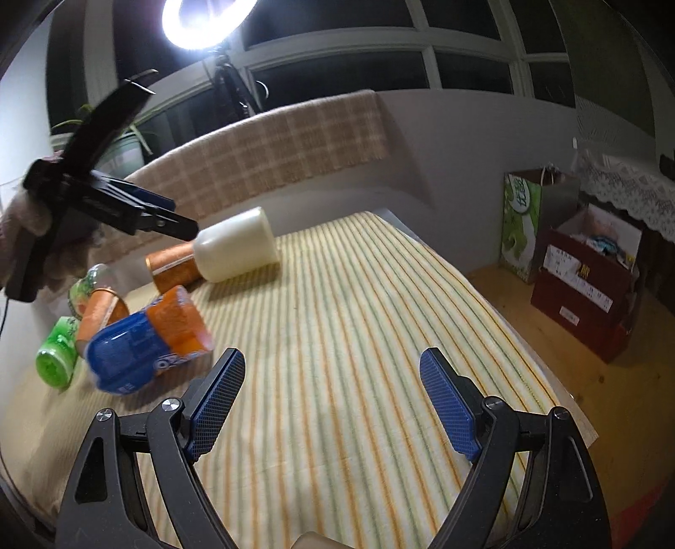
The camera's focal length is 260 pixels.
**Question:** Tell me how much more distant the spot at pixel x=303, y=98 is than the spot at pixel x=287, y=311. Measure in millimeters.
**Answer:** About 698 mm

**Question:** Tell me how much more distant the spot at pixel x=437, y=109 is than the spot at pixel x=308, y=441. Measure in millimeters.
**Answer:** About 238 mm

**Question:** Tell me how much more distant the spot at pixel x=259, y=96 is than the spot at pixel x=382, y=256. Measure in millimeters.
**Answer:** About 604 mm

